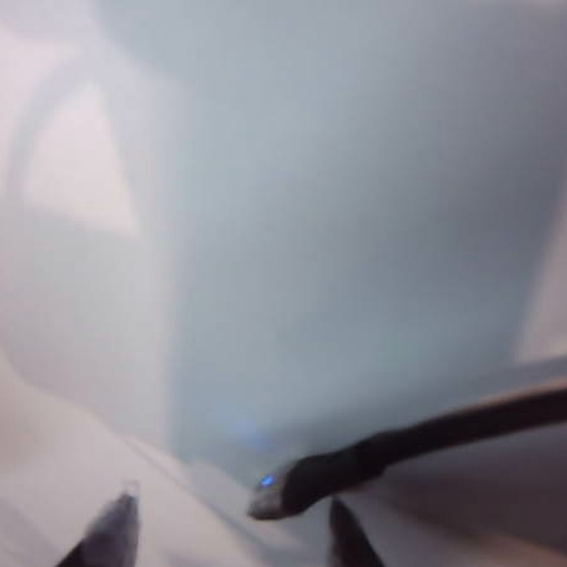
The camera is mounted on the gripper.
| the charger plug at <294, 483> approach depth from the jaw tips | 9 mm |
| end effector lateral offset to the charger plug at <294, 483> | 11 mm right |
